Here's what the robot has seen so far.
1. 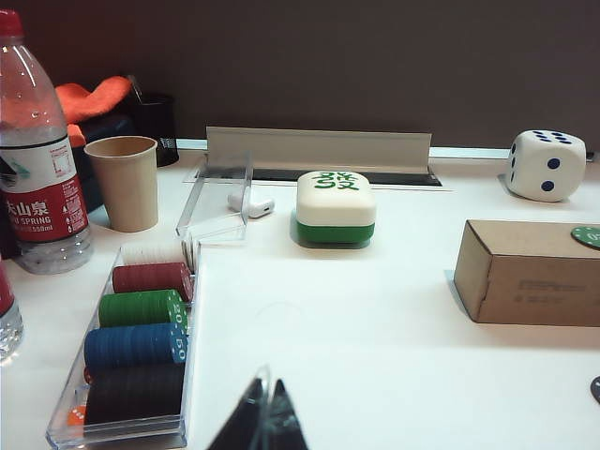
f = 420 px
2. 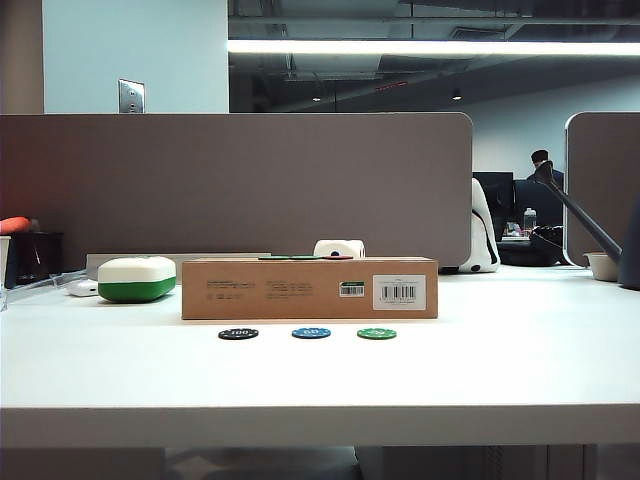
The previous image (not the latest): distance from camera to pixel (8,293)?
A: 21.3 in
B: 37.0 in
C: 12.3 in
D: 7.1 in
C
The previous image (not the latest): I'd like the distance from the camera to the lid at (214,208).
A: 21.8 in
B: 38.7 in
A
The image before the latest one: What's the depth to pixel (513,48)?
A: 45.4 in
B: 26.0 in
B
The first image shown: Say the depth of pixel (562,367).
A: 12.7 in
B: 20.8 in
A
